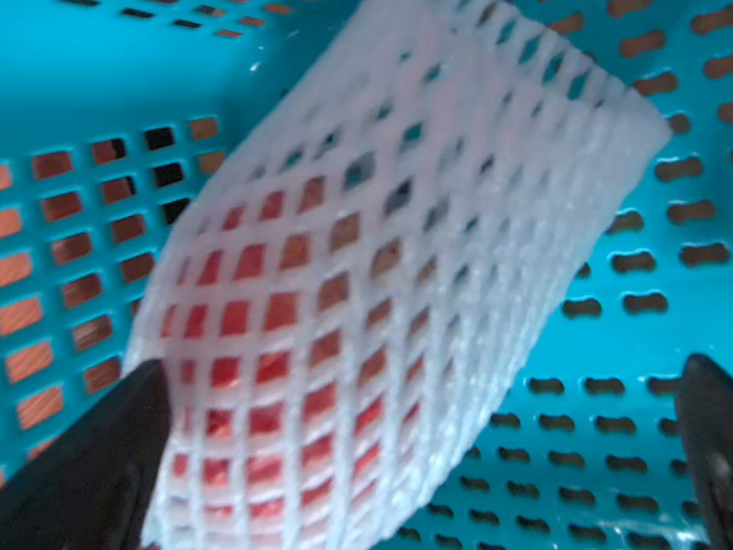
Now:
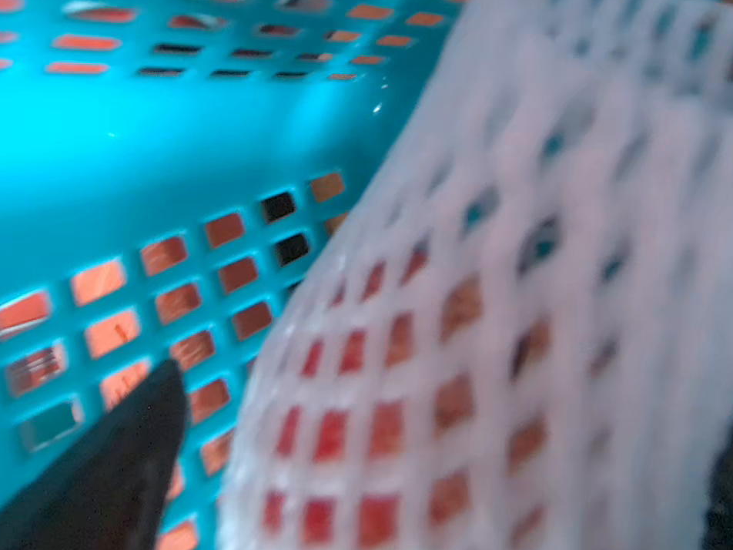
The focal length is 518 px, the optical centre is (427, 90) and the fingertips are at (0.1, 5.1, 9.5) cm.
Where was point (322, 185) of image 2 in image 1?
[199, 125]
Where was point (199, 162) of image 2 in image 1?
[93, 90]
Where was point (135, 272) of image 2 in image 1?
[23, 176]
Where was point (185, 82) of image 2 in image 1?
[97, 18]
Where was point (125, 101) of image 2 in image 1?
[44, 25]
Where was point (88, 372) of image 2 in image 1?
out of view
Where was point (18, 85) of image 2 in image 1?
out of view
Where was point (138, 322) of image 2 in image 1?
[22, 218]
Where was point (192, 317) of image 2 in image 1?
[73, 220]
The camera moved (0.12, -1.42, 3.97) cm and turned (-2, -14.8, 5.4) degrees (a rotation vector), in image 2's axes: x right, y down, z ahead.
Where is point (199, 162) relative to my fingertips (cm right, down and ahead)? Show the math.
In image 1: (93, 90)
Lens distortion: small, but non-square pixels can throw off triangulation
Estimated depth ~ 12.3 cm
Right of the camera = (x - centre x) * depth / focal length = (199 - 427) * 12.3 / 518 = -5.4 cm
Down from the camera = (y - centre y) * depth / focal length = (162 - 90) * 12.3 / 518 = 1.7 cm
Offset = (right, down, depth) - fingertips = (-5.4, 1.7, 12.3) - (0.1, 5.1, 9.5) = (-5.5, -3.4, 2.8) cm
Between the fingers? no
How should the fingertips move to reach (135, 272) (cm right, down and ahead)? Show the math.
In image 1: (23, 176)
Lens distortion: small
Without the rotation = (23, 176) rotated by (2, 14.8, -5.4) degrees = (214, 173)
Shift in y = 173 - 272 = -99 px
Pixels from centre = 173 - 90 = 83 px
Depth = (focal length * move down - pixels from centre * move ahead) / shift = (518 * (-1.42) - 83 * 3.97) / (-99) = (-735.56 - 329.51) / (-99) = -1065.07 / (-99) = 10.8 cm
Right of the camera ~ -6.1 cm
Down from the camera ~ 3.5 cm
Offset = (right, down, depth) - fingertips = (-6.1, 3.5, 10.8) - (0.1, 5.1, 9.5) = (-6.2, -1.6, 1.3) cm
Between the fingers? no
